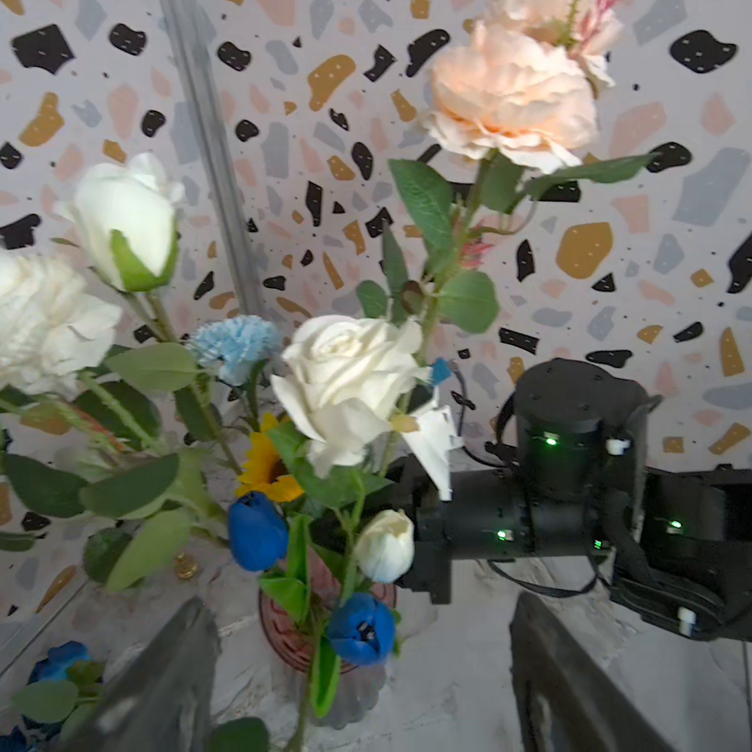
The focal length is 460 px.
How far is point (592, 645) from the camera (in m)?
0.488
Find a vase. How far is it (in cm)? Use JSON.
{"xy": [364, 695], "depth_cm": 44.0}
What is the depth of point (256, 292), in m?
0.763
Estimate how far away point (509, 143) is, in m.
0.178
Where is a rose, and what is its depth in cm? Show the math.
Pixel: (350, 360)
Edges: (289, 414), (418, 347)
Size in the image = √((418 − 289)² + (414 − 347)²) = 145 px
Real size ≈ 7.1 cm
Depth = focal length × real size ÷ size in the image = 460 × 7.1 ÷ 145 = 22.5 cm
